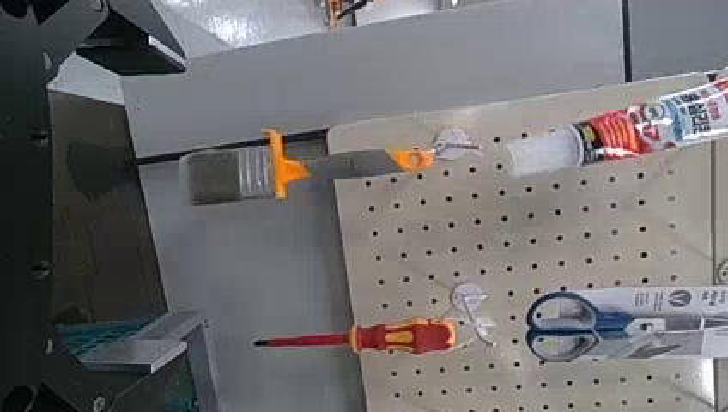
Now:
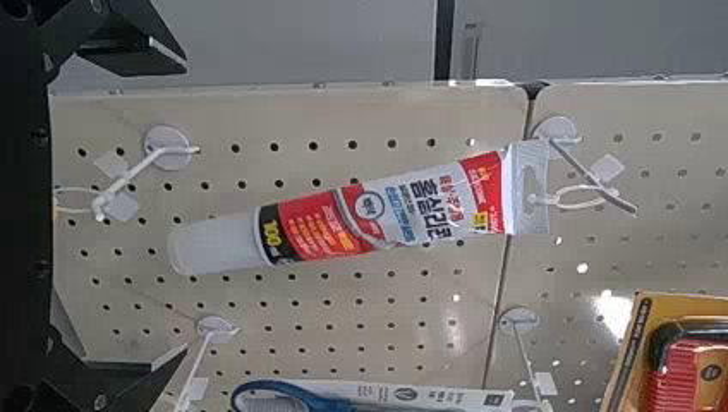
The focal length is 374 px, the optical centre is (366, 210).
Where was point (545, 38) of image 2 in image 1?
[700, 50]
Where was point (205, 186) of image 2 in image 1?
[472, 170]
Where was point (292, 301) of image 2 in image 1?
[532, 264]
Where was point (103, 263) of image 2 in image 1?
[387, 241]
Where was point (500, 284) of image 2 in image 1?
[712, 236]
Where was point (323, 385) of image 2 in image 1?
[603, 295]
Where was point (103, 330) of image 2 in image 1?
[375, 305]
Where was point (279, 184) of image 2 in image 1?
hidden
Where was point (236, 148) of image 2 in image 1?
[497, 140]
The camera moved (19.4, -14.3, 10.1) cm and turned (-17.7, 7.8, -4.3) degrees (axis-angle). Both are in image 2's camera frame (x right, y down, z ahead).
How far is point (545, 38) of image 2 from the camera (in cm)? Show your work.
Match in image 1: (700, 50)
Lens distortion: small
With the camera's turn undone = (700, 50) rotated by (17.7, -7.8, 4.3) degrees = (683, -54)
Shift in x = 683 - 545 = 138 px
Pixels from centre = 683 - 366 = 317 px
Depth = (focal length × move right - pixels from centre × move ahead) / shift = (374 × 19.4 - 317 × 10.1) / 138 = (7255.6 - 3201.7) / 138 = 4053.9 / 138 = 29.4 cm
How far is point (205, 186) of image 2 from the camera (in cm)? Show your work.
Match in image 1: (472, 170)
Lens distortion: small
With the camera's turn undone = (472, 170) rotated by (17.7, -7.8, 4.3) degrees = (432, 55)
Shift in x = 432 - 205 = 227 px
Pixels from centre = 432 - 366 = 66 px
Depth = (focal length × move right - pixels from centre × move ahead) / shift = (374 × 19.4 - 66 × 10.1) / 227 = (7255.6 - 666.6) / 227 = 6589 / 227 = 29.0 cm
